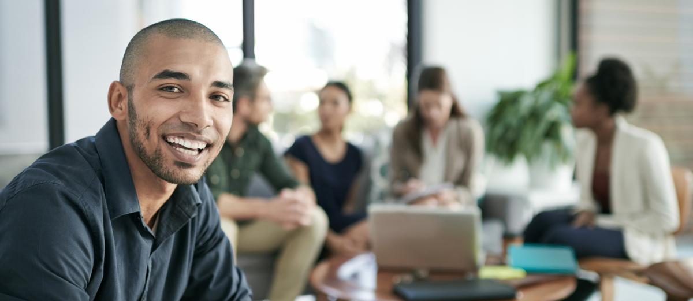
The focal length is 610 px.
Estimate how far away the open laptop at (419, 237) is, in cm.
200.8
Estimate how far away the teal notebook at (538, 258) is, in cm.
205.7
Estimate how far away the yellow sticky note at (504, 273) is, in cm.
199.3
